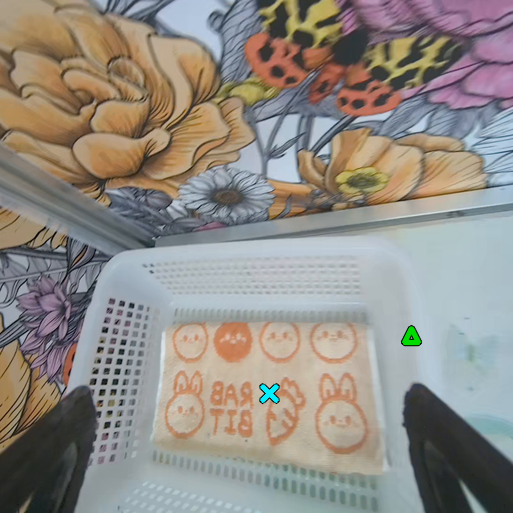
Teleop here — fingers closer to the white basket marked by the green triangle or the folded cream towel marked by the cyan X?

white basket

